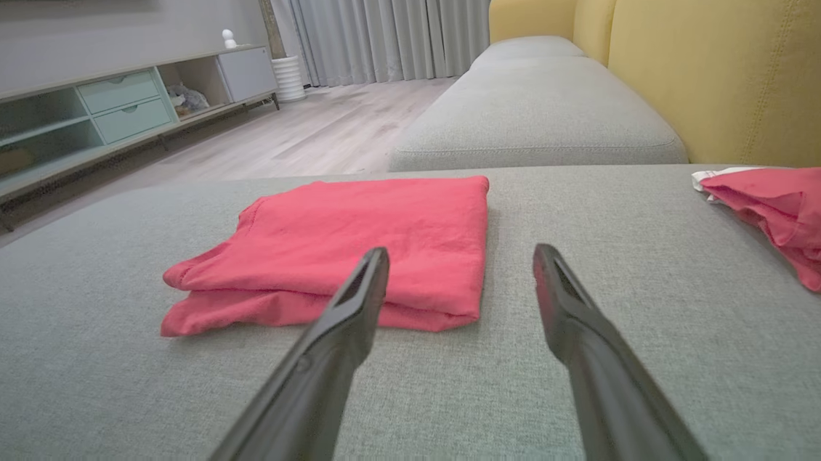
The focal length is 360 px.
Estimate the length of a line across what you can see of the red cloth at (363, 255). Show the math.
Real span ≈ 21.6 cm
Edges: (192, 258), (484, 253)
Span in the image = √((484 − 192)² + (258 − 253)²) = 292 px
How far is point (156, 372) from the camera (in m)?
0.21
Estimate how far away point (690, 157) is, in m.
0.63
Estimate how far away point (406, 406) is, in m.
0.18
